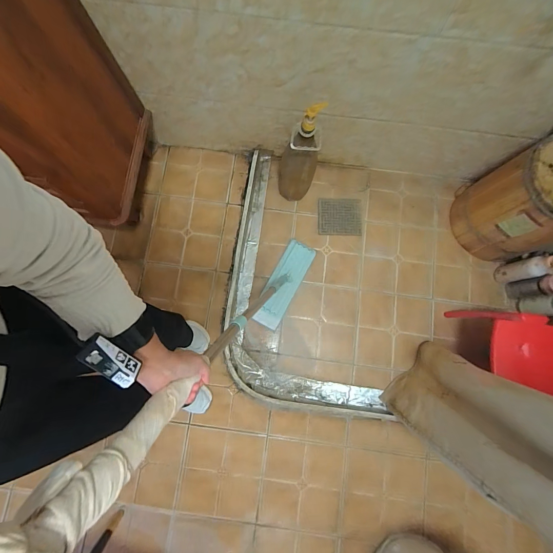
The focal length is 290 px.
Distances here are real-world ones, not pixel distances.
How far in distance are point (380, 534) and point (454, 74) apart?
59.23 inches

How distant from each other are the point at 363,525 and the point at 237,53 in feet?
5.253

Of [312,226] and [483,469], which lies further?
[312,226]

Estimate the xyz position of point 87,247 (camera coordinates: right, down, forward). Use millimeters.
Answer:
(-200, -31, 308)

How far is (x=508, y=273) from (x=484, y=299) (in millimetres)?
130

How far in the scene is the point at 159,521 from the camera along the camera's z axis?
3.466 ft

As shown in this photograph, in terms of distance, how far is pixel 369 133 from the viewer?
1086 mm

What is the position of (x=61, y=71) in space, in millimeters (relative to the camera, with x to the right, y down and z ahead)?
(-515, -492, 695)

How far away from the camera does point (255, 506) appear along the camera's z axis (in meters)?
1.060

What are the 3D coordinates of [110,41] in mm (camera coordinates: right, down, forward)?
(-476, -672, 829)

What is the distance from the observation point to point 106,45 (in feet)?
2.737

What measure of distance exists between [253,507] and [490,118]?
1569 millimetres

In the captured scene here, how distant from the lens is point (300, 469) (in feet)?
3.528

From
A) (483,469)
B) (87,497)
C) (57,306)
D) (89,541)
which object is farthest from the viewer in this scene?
(89,541)

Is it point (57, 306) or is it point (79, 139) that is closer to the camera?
point (57, 306)

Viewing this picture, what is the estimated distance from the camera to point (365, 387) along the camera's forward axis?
112.8 cm

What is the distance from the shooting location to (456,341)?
1.133 metres

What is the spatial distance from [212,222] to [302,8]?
2.552 feet

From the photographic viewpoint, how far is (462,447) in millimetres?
715

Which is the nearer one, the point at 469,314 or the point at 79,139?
the point at 79,139

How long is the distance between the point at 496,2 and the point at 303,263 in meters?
0.881

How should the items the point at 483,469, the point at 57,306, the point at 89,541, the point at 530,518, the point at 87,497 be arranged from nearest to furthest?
the point at 87,497
the point at 57,306
the point at 530,518
the point at 483,469
the point at 89,541

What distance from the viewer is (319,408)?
3.570 feet
